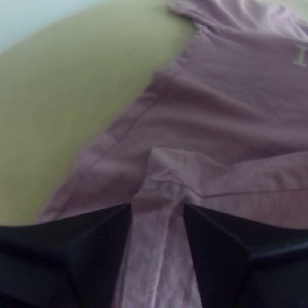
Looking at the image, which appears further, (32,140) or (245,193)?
(32,140)

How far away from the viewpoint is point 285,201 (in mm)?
112

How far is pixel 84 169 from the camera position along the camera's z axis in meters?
0.149

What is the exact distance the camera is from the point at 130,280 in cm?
11.3

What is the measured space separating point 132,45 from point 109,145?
125 mm

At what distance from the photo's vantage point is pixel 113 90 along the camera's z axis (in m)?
0.181

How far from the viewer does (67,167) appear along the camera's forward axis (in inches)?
6.23

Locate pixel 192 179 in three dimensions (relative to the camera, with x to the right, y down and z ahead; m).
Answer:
(0.026, 0.017, 0.129)

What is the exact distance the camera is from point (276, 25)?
0.207 metres

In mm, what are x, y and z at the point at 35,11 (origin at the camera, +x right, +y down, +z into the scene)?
(-263, -317, 290)

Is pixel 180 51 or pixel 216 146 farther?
pixel 180 51

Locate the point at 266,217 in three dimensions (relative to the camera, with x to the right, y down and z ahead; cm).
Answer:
(7.7, 4.3, 11.4)

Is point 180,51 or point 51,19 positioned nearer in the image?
point 180,51

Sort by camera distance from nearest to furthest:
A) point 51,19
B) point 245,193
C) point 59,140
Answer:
point 245,193 → point 59,140 → point 51,19

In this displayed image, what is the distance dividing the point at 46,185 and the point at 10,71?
0.677 feet

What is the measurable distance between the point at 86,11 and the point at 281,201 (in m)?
0.363

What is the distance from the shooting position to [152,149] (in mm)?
148

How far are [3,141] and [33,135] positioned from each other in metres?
0.050

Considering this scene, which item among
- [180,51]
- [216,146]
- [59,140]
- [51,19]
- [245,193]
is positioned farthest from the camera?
[51,19]

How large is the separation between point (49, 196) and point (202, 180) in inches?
4.99

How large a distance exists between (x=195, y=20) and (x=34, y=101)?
0.734ft

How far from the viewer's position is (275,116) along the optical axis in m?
0.146

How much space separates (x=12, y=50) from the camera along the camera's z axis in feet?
0.801
